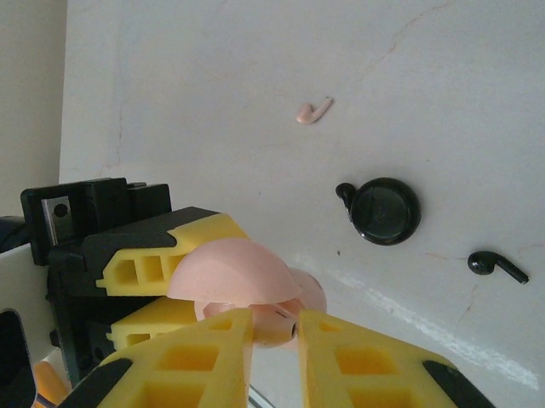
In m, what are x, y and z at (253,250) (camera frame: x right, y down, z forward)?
(-0.005, 0.014, 0.101)

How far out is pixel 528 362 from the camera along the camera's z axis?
207mm

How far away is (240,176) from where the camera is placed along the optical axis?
1.111 feet

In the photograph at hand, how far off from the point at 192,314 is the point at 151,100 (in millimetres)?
353

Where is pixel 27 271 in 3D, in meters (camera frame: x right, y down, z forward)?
(-0.105, 0.030, 0.144)

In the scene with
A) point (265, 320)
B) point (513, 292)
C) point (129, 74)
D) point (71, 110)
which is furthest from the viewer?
point (71, 110)

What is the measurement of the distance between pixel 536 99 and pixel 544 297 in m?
0.118

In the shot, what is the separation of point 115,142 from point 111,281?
40.3 cm

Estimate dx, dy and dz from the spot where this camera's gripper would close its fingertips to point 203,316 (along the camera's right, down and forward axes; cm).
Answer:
(-2.6, 0.8, 2.9)

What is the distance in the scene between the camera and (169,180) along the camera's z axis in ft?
1.351

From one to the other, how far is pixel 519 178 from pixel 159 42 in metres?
0.389

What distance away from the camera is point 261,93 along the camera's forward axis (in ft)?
1.024

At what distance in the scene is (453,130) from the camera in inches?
8.64

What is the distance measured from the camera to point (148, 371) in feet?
0.196

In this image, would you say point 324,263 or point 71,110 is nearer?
point 324,263

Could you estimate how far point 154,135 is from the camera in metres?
0.422

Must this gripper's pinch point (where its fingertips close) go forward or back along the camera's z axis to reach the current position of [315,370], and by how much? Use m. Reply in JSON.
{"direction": "back", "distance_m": 0.033}

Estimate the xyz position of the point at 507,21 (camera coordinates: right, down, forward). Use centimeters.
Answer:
(14.1, -10.8, 19.7)

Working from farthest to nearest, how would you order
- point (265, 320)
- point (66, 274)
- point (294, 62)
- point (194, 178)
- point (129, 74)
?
point (129, 74), point (194, 178), point (294, 62), point (66, 274), point (265, 320)

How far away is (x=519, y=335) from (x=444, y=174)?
11.1cm

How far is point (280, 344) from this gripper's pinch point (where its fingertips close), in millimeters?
12

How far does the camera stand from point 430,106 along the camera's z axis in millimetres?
226

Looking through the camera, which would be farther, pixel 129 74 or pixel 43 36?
pixel 43 36

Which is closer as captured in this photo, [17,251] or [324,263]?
[17,251]

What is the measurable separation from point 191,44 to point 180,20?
0.111ft

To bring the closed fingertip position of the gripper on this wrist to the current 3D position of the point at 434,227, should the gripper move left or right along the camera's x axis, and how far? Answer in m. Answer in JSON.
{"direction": "right", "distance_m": 0.114}

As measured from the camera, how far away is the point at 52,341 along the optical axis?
151 mm
